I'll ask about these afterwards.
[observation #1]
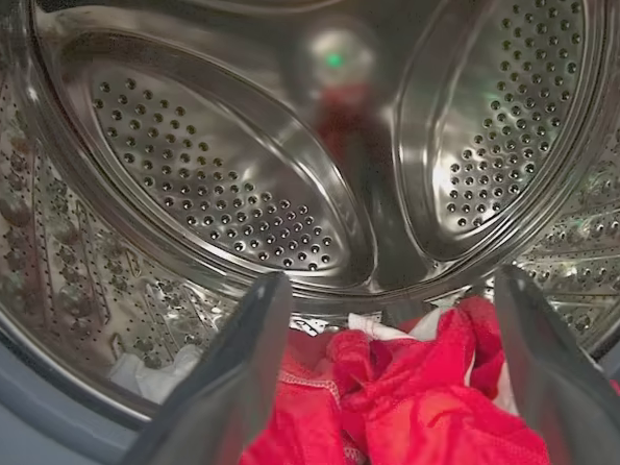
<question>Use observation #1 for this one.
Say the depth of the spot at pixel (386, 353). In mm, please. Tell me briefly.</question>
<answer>234 mm or so.</answer>
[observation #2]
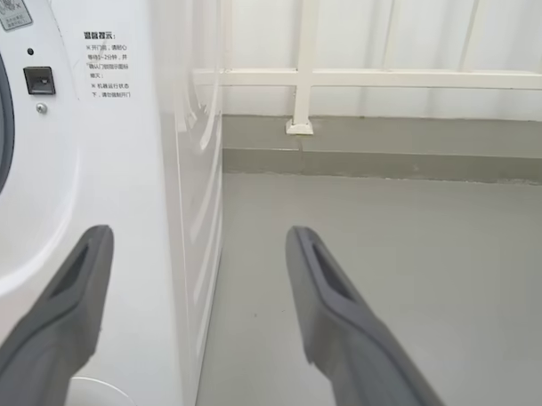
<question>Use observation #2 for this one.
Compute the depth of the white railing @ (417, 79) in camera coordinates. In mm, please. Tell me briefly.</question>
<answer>Close to 1204 mm.</answer>
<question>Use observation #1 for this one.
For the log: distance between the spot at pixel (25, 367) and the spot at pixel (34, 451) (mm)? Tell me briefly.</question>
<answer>Roughly 39 mm.</answer>
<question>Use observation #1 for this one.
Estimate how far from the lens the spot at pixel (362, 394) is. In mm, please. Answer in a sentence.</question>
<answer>That's 209 mm.</answer>
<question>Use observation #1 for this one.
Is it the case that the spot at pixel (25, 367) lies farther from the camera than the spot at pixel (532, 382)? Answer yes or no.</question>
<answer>Yes</answer>
